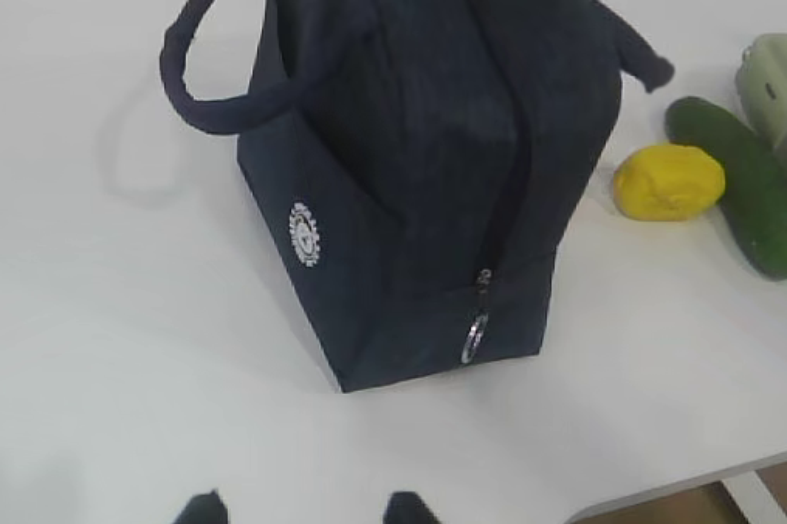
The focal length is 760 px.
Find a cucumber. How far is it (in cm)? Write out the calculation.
Location: (753, 202)
Endpoints: (723, 194), (777, 159)
Apparent span = √((777 − 723)² + (194 − 159)²) = 64 px
Real span ≈ 4.4 cm
Distance from the camera = focal length × real span ÷ apparent span = 760 × 4.4 ÷ 64 = 52.3 cm
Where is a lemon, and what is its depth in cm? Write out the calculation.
Location: (668, 182)
Endpoints: (669, 144), (669, 220)
Apparent span = 220 − 144 = 76 px
Real span ≈ 5.0 cm
Distance from the camera = focal length × real span ÷ apparent span = 760 × 5.0 ÷ 76 = 50.0 cm
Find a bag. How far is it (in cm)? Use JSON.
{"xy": [423, 138], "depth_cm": 31.9}
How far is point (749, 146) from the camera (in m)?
0.53
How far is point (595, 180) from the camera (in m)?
0.56
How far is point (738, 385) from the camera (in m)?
0.46
